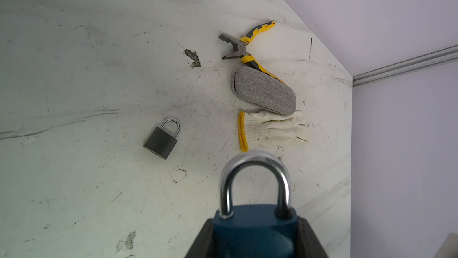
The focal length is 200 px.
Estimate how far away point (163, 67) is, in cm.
28.3
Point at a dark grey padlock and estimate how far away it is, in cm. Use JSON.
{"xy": [161, 142], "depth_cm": 25.7}
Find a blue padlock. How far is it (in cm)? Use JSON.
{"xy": [255, 230], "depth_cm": 8.1}
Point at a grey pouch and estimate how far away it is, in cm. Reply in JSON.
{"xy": [259, 89], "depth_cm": 35.5}
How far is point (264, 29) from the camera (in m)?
0.418
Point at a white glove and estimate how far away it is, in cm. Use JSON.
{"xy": [267, 128], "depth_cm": 38.4}
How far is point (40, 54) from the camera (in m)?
0.201
